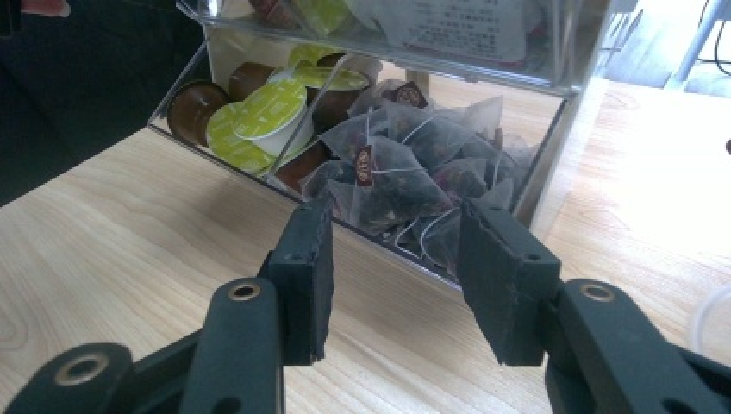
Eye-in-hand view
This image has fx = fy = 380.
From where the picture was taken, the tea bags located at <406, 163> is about 7.7 inches away.
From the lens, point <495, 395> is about 7.4 inches away.
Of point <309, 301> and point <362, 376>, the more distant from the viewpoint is point <362, 376>.
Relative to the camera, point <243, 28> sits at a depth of 9.9 inches.
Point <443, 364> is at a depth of 8.0 inches.
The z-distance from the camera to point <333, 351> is 8.5 inches.
